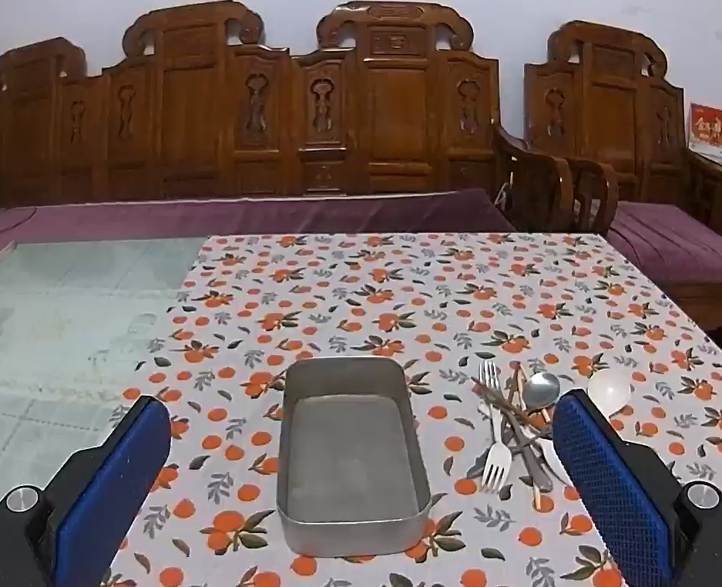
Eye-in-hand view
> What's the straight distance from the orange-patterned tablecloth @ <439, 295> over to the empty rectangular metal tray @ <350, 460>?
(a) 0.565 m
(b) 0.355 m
b
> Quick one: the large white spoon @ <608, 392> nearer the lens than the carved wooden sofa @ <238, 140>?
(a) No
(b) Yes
b
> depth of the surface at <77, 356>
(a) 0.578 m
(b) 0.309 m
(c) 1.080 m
a
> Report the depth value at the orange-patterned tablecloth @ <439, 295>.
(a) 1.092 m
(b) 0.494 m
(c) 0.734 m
c
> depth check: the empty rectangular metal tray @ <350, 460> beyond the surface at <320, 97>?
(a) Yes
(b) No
b
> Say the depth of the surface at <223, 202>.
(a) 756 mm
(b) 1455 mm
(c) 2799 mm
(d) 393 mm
b
